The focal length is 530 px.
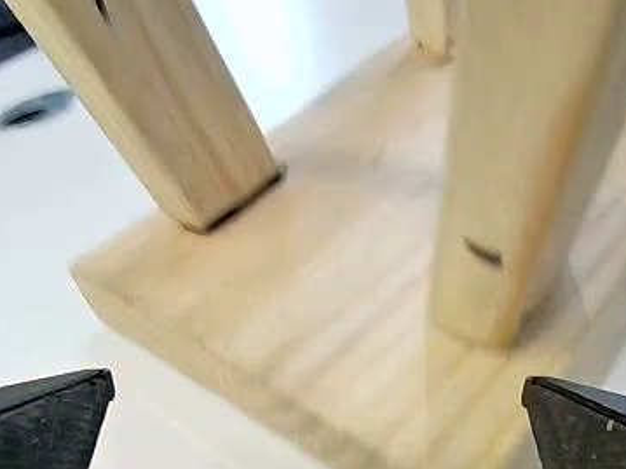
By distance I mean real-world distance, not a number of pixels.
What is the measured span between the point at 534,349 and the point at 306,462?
72 mm

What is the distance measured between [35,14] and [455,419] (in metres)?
0.17

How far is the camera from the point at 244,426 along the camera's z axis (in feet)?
0.53

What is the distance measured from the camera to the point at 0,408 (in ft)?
0.22

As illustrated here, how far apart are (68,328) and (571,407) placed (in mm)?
198

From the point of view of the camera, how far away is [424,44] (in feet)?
1.01

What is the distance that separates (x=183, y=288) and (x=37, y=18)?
89 millimetres

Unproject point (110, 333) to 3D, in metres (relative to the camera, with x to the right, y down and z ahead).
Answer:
(-0.081, 0.040, 0.211)

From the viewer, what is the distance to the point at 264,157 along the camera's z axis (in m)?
0.23

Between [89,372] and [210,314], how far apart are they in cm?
7.9

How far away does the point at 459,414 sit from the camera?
0.401 feet

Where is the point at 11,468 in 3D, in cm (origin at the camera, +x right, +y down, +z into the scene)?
(-3.9, 3.0, 6.5)

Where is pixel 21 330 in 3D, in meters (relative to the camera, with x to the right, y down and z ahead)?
(-0.121, 0.040, 0.222)

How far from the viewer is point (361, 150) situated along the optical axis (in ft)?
0.79

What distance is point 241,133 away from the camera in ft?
0.72

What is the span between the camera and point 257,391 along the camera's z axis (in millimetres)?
150

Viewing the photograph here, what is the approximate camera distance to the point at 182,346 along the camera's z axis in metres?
0.17

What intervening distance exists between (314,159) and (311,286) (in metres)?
0.08
